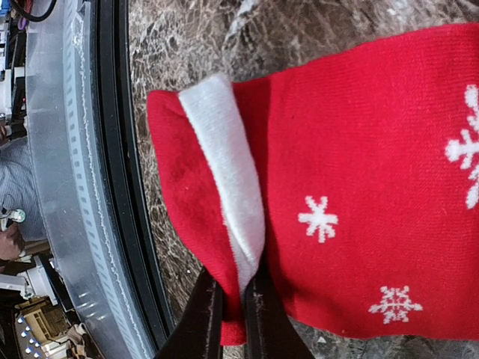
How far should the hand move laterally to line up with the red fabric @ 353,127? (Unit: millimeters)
24 mm to the right, approximately.

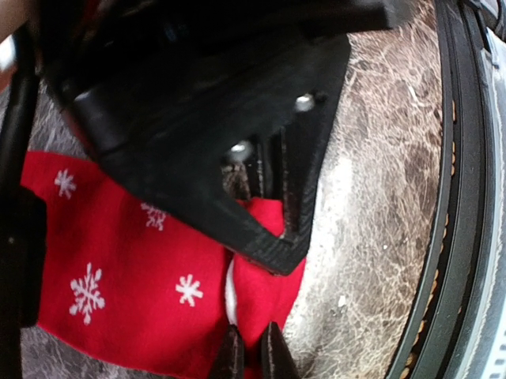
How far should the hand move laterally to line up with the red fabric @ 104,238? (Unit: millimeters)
60 mm to the left, approximately.

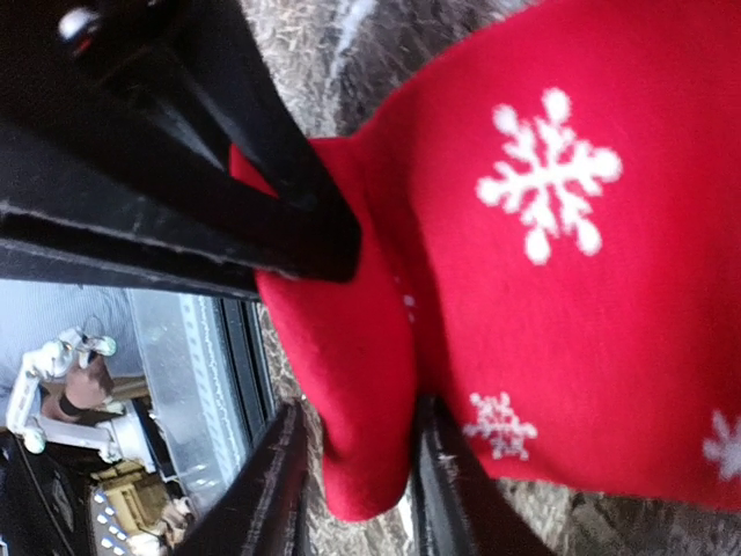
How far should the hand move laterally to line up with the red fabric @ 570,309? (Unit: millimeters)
32 mm to the right, approximately.

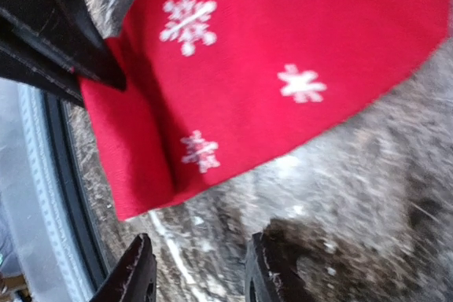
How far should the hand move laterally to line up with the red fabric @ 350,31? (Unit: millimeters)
37 mm to the right, approximately.

